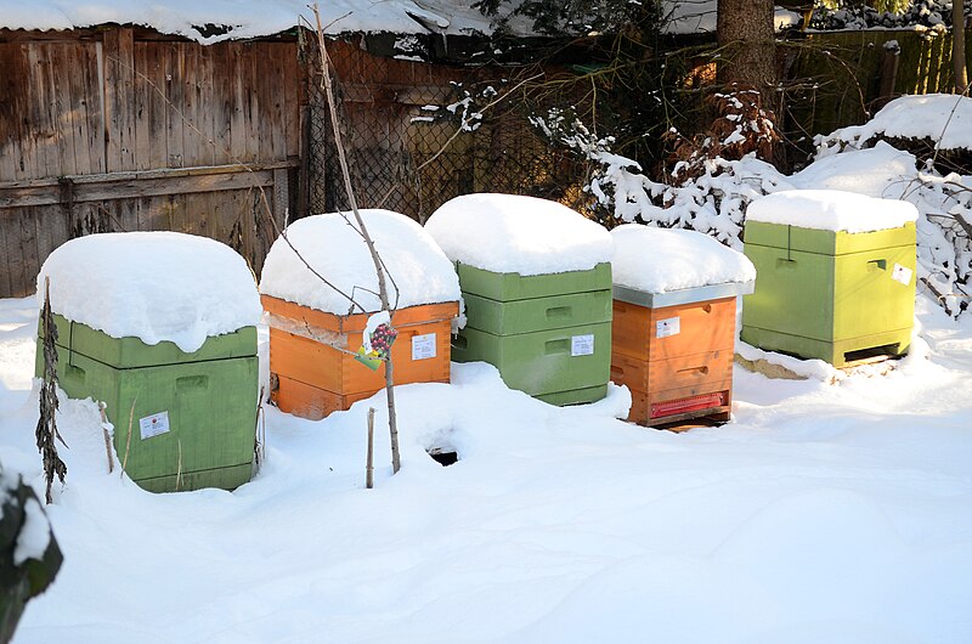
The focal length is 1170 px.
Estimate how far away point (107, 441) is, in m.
4.965
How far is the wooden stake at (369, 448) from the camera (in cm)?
525.8
